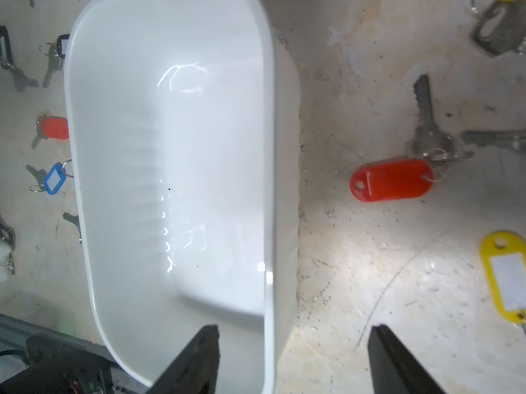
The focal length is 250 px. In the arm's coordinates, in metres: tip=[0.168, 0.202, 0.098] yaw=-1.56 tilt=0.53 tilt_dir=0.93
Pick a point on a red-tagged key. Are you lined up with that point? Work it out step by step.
Red-tagged key: pixel (396, 179)
Going straight down, the gripper lands at: (339, 256)
Error right in the picture ≈ 0.034 m
Error up in the picture ≈ 0.053 m
Picture right, in the arm's axes = (cos(yaw), sin(yaw)) = (cos(-1.56), sin(-1.56)) = (0.011, -1.000)
Picture up, in the arm's axes = (-sin(yaw), cos(yaw)) = (1.000, 0.011)
Move = error right × picture right + error up × picture up = 0.034 × (0.011, -1.000) + 0.053 × (1.000, 0.011) = (0.053, -0.033) m
New position = tip + move = (0.168, 0.202) + (0.053, -0.033) = (0.221, 0.169) m
Length of the move = √(0.053² + (-0.033)²) = 0.062 m
Lined up (within 0.02 m)? 0.062 ≥ 0.02, so no
